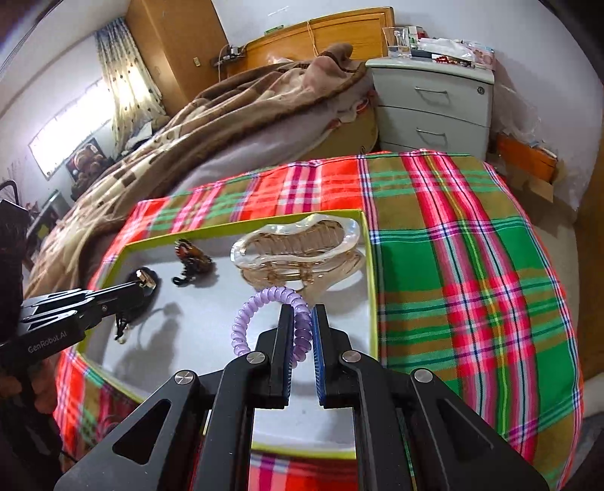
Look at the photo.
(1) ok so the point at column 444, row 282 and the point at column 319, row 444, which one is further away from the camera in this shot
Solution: The point at column 444, row 282.
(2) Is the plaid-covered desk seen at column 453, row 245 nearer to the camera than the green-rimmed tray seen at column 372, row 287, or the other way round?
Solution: The green-rimmed tray.
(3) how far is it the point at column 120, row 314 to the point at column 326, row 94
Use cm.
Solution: About 63.5 cm.
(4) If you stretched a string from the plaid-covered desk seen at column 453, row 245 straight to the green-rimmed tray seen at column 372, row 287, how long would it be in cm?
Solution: About 9.0 cm.
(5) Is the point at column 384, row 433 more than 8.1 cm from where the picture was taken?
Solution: Nope.
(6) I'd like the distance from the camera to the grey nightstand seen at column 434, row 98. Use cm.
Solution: About 48.0 cm.
